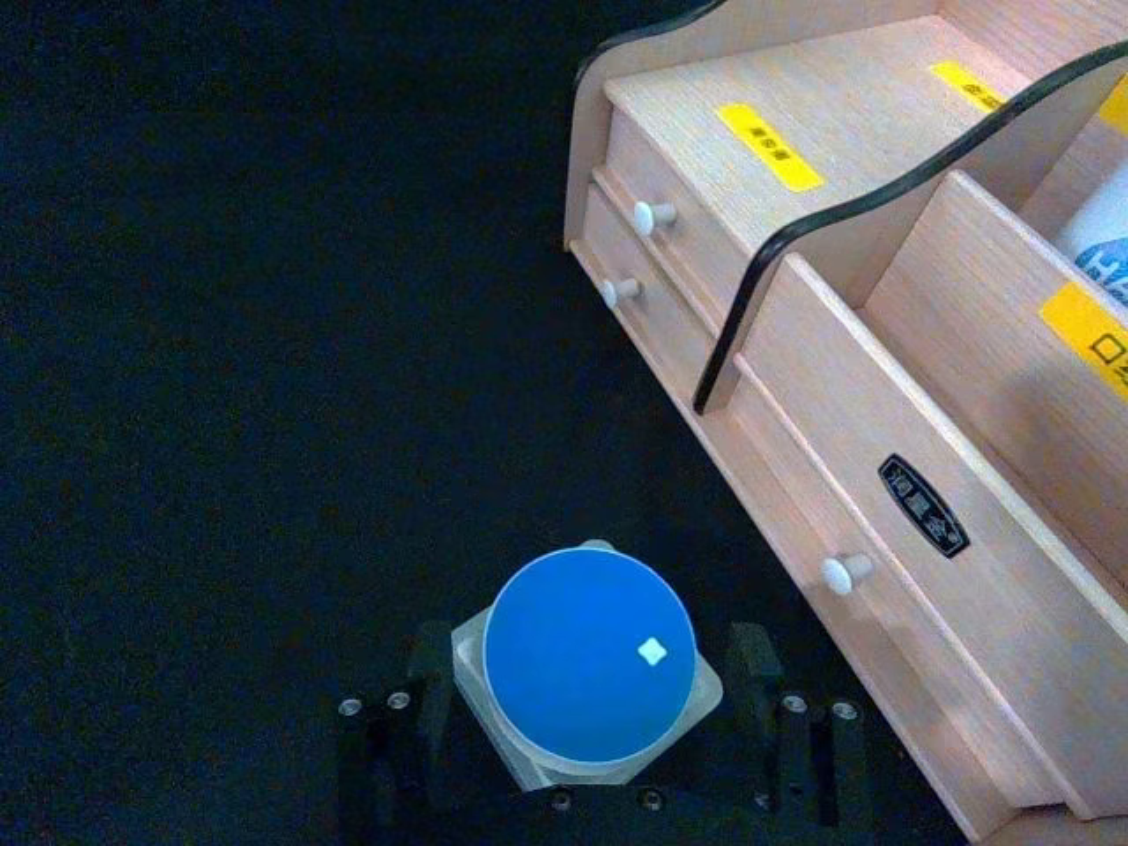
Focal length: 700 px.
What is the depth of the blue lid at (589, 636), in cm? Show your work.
Actual size ≈ 5.2 cm
Edge pixels: (589, 549), (589, 762)
Size in pixels = 762 - 549 = 213 px
Distance = focal length × actual size / size in pixels = 700 × 5.2 / 213 = 17.1 cm
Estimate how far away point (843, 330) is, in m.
0.192
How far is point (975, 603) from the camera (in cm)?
18.0
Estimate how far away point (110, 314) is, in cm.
28.5
